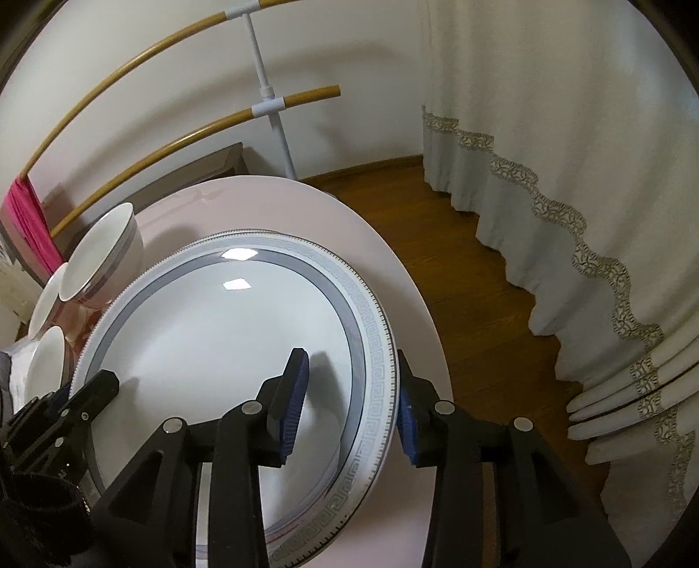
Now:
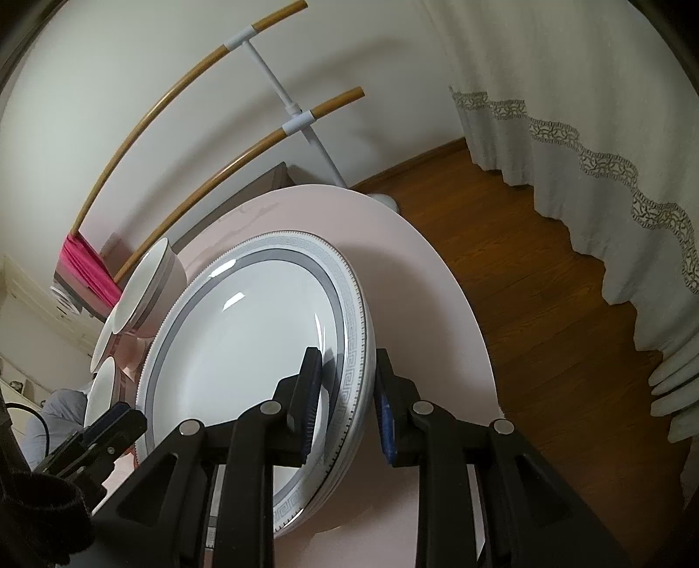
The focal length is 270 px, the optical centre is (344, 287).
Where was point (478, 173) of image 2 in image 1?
[427, 191]
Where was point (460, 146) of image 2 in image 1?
[414, 162]
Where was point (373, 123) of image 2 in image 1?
[338, 123]
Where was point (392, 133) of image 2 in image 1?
[353, 137]
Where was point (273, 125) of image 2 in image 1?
[242, 104]
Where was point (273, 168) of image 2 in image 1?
[229, 146]
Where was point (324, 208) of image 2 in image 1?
[298, 206]
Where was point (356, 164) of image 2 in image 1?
[310, 158]
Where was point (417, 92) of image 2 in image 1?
[389, 103]
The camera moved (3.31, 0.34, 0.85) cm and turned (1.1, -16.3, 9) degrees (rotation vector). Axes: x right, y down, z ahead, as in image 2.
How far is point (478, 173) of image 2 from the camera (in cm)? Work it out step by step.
In image 1: (427, 191)
Lens distortion: too large to triangulate
Depth ≈ 110.0 cm
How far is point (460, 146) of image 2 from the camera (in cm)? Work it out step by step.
In image 1: (414, 162)
Lens distortion: too large to triangulate
Depth ≈ 127.3 cm
